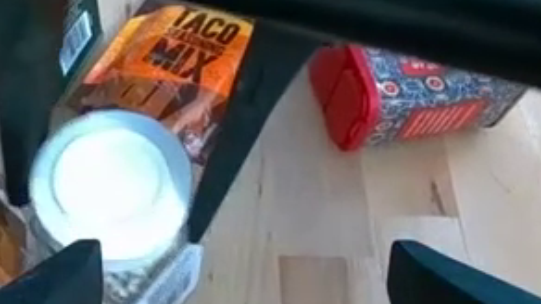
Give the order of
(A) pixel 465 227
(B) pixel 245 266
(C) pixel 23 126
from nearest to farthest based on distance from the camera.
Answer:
(C) pixel 23 126
(B) pixel 245 266
(A) pixel 465 227

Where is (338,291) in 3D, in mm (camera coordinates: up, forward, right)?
(-61, 266, 29)

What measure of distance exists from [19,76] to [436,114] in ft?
0.627

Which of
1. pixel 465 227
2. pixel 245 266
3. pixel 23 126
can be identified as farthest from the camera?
pixel 465 227

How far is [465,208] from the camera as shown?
29.7 centimetres

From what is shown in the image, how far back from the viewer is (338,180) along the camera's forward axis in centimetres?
29.3

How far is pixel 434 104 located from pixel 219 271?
119mm

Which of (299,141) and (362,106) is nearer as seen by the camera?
(362,106)

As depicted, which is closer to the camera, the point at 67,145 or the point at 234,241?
the point at 67,145

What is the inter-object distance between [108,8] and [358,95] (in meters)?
0.149

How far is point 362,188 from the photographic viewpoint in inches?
11.55

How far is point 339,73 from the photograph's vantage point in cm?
28.1

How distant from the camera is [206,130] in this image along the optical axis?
277 mm

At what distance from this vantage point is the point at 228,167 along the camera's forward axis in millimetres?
158

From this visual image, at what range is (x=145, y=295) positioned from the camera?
174mm

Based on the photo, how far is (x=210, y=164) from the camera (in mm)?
158

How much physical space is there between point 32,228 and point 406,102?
0.169m

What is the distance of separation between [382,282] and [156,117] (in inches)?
4.91

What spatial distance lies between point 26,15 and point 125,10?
0.596 ft

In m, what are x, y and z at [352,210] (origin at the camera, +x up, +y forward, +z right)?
(-0.027, 0.286, 0.037)

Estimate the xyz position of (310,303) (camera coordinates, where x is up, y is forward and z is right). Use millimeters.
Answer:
(-65, 261, 16)

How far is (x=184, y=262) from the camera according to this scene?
19.1cm

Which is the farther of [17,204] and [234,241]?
[234,241]
